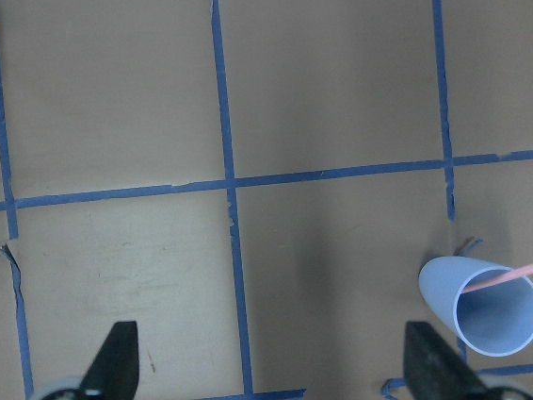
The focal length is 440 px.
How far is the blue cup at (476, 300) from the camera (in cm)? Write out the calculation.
Physical span ~ 8.1 cm
Endpoints: (476, 259), (476, 350)
Apparent span = 350 - 259 = 91 px
Depth = focal length * physical span / apparent span = 440 * 8.1 / 91 = 39.2 cm
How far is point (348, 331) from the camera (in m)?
0.49
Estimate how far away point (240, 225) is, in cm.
48.1
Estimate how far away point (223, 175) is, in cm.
48.0
